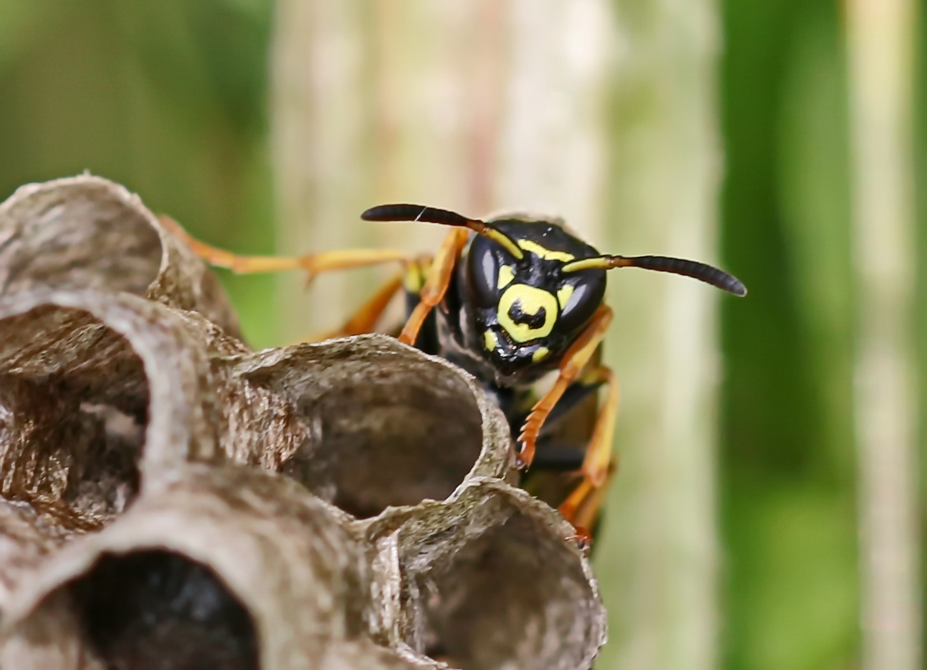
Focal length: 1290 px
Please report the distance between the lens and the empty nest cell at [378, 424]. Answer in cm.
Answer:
3.1 cm.
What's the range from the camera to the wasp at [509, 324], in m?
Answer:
0.030 m.
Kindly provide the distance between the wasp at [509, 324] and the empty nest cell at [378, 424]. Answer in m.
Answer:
0.004 m.
